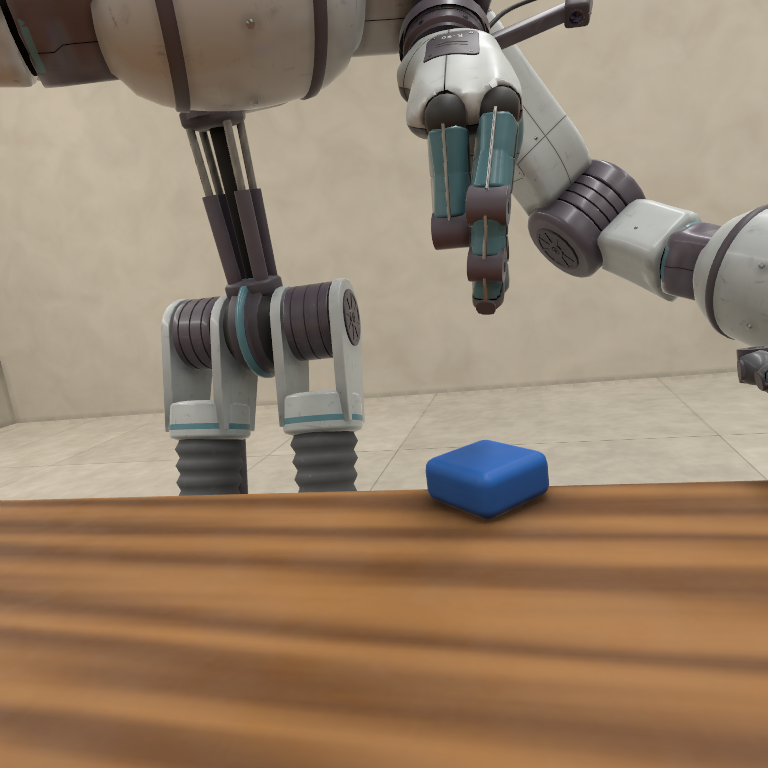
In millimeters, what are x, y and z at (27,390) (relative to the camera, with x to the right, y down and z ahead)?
(-3437, 63, 5469)

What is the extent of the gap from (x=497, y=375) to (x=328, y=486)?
3.726 metres

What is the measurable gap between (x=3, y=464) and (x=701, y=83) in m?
5.337

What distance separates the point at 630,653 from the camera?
213mm

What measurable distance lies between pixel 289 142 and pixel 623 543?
180.05 inches

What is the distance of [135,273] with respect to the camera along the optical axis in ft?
16.121

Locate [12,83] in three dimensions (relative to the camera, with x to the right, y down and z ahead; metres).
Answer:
(-0.230, -0.186, 0.351)

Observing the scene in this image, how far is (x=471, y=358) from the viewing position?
4359 mm

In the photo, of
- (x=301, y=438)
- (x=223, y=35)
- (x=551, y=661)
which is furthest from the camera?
(x=301, y=438)

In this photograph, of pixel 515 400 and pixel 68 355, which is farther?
pixel 68 355

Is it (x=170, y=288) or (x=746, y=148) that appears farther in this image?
(x=170, y=288)

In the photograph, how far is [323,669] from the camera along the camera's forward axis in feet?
0.742

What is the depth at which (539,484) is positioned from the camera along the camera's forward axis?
1.158ft

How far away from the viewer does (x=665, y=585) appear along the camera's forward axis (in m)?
0.252

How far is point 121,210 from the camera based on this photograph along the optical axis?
15.809 feet

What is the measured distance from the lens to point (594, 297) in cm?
405.2

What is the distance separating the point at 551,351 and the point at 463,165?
13.339ft

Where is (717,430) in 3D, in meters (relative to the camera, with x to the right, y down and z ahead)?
(1.651, 0.230, 2.808)

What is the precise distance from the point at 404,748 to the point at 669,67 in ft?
14.682

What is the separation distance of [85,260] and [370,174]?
8.817 ft

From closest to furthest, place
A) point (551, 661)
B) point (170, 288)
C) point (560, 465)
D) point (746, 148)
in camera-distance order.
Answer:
point (551, 661), point (560, 465), point (746, 148), point (170, 288)

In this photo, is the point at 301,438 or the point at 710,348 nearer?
the point at 301,438

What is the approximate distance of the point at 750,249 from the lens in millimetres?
518
